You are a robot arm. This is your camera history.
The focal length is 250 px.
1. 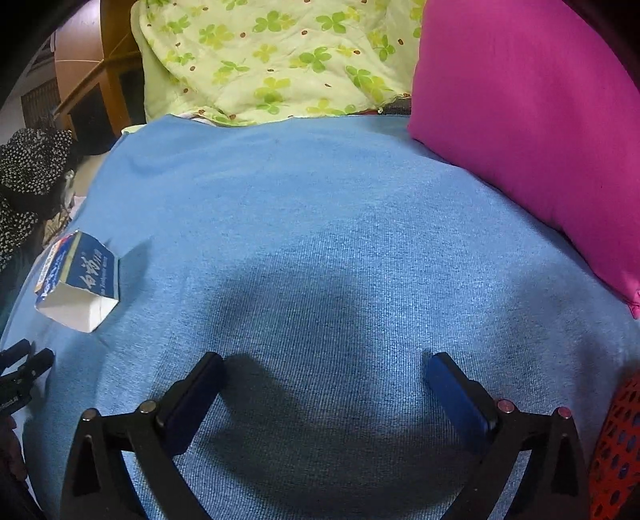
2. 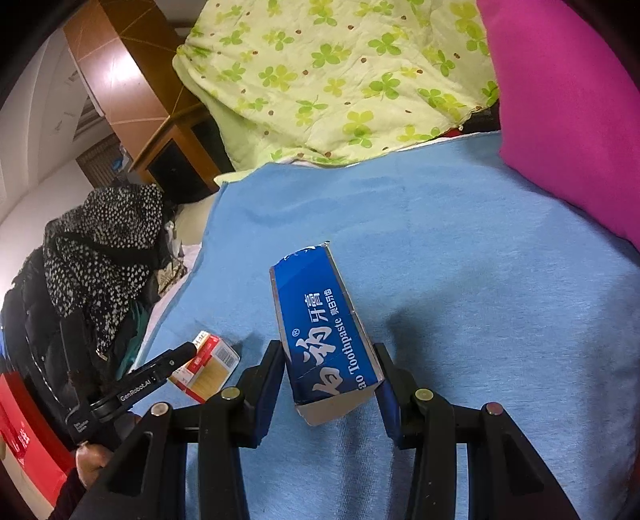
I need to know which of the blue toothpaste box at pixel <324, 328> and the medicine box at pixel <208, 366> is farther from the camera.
The medicine box.
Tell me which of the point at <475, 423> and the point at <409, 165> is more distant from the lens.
The point at <409, 165>.
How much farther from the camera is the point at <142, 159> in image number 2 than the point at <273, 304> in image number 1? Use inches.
25.7 in.
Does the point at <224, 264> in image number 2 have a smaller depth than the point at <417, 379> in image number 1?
No.
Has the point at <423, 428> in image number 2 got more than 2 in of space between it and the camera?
Yes.
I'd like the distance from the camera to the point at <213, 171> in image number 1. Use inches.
Approx. 10.6 in.
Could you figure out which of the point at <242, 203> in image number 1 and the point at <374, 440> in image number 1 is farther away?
The point at <242, 203> in image number 1.
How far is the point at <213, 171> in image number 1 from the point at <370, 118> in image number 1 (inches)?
Approx. 12.8 in.
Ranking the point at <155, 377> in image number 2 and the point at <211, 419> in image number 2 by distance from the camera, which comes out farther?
The point at <155, 377> in image number 2.
